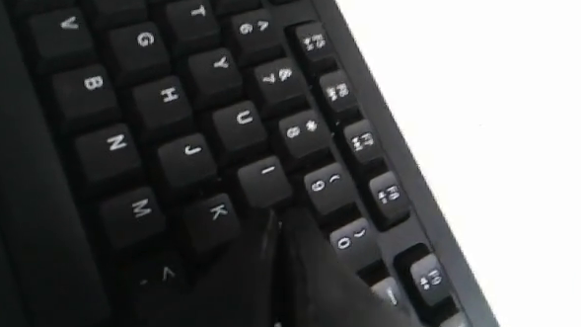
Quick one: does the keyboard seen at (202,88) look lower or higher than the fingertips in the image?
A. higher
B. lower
A.
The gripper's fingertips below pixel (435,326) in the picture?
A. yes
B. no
B.
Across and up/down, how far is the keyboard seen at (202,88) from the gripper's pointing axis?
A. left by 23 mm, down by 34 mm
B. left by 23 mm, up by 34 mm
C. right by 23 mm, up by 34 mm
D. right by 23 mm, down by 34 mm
B.
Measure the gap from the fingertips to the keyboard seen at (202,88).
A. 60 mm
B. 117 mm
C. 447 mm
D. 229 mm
A.
